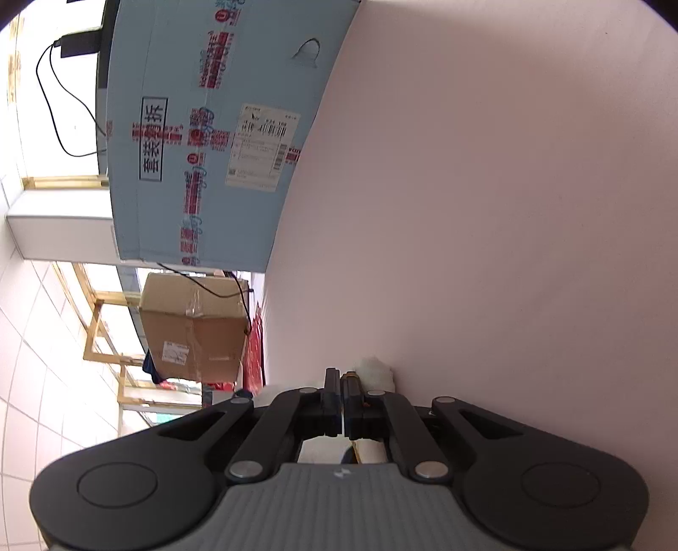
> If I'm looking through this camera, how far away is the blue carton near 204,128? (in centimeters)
33.9 centimeters
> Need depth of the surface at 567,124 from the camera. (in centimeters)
6.9 centimeters
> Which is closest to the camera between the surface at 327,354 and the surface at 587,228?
the surface at 587,228
